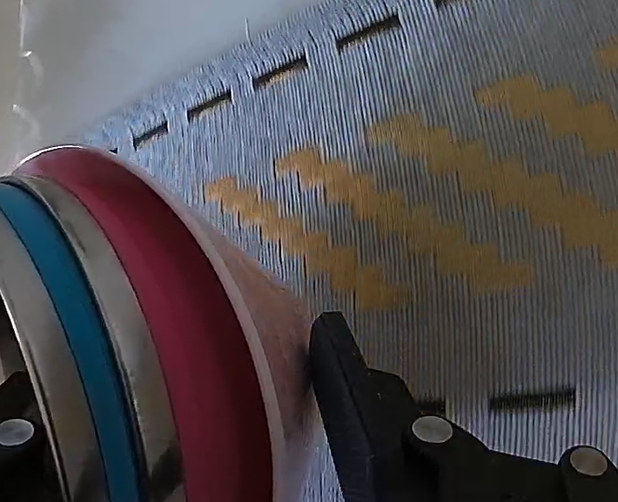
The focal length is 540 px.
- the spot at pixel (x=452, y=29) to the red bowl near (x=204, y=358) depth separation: 0.068 m.
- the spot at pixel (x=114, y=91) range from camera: 0.260 m.
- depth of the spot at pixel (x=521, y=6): 0.142 m.
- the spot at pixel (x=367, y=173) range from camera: 0.174 m.
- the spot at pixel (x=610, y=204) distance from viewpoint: 0.129 m.
